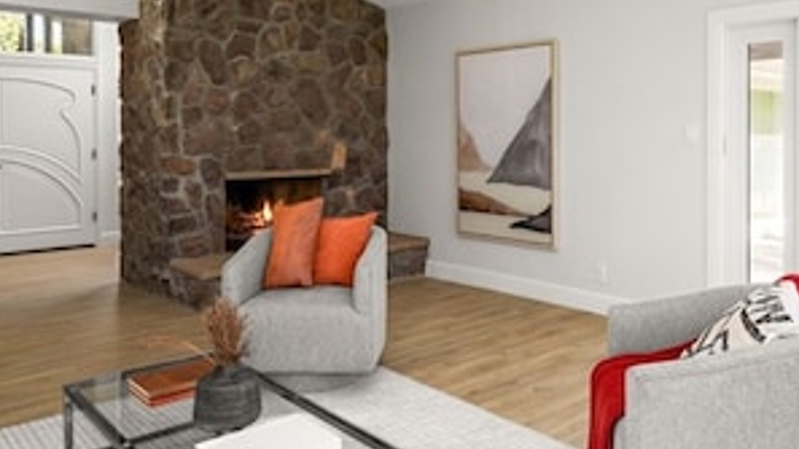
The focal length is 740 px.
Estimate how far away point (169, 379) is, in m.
2.523
